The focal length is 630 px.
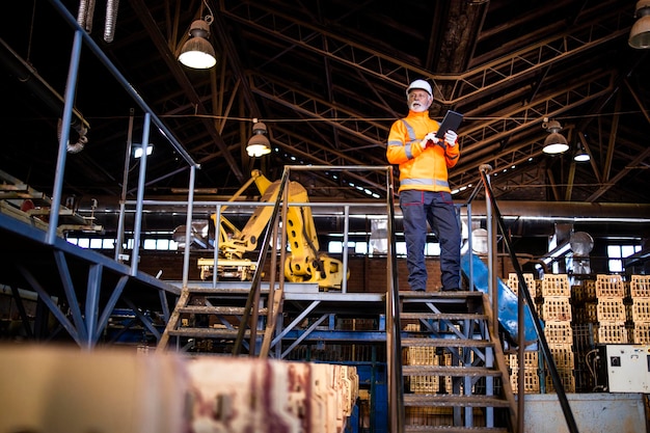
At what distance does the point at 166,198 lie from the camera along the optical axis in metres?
19.3

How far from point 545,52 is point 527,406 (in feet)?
24.8

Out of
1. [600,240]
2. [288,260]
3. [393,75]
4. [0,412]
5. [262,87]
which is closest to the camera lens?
[0,412]

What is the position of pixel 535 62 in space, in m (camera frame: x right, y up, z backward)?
(4.42, 3.23, -13.27)

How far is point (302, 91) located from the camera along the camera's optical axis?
15.4 meters

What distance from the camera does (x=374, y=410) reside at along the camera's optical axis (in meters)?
10.1

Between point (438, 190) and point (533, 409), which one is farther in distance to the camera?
point (533, 409)

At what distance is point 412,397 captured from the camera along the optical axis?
5367 millimetres

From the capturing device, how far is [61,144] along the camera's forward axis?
392cm

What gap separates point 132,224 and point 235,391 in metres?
18.3

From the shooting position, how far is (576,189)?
71.5 ft

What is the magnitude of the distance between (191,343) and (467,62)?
7633 mm

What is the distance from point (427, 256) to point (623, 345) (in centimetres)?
1003

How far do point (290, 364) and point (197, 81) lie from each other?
1390cm

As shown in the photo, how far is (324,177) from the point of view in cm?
2133

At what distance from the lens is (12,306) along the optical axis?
12.5m

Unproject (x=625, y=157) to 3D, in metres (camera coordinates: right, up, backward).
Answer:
(8.45, 1.66, -17.75)

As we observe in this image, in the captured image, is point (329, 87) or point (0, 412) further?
point (329, 87)

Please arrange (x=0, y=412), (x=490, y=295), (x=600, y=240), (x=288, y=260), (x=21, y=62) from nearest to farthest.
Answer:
(x=0, y=412) < (x=490, y=295) < (x=21, y=62) < (x=288, y=260) < (x=600, y=240)

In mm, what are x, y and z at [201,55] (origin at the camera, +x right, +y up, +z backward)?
(-1813, 2371, -9305)

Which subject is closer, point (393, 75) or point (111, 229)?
point (393, 75)

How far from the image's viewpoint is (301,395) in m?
1.26

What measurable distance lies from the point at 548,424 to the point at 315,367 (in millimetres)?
8438
